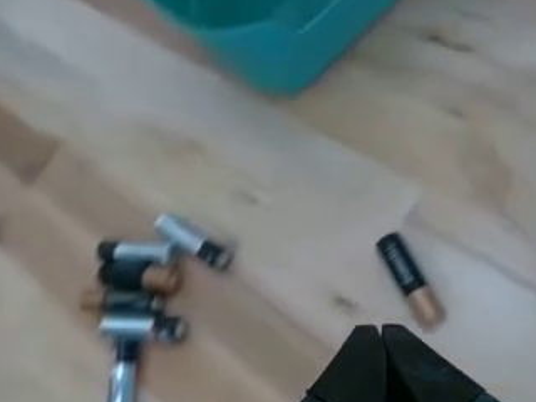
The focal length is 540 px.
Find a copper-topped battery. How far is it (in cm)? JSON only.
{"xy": [427, 312], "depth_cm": 26.6}
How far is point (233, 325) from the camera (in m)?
0.296
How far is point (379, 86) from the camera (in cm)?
30.9
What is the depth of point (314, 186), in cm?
30.4
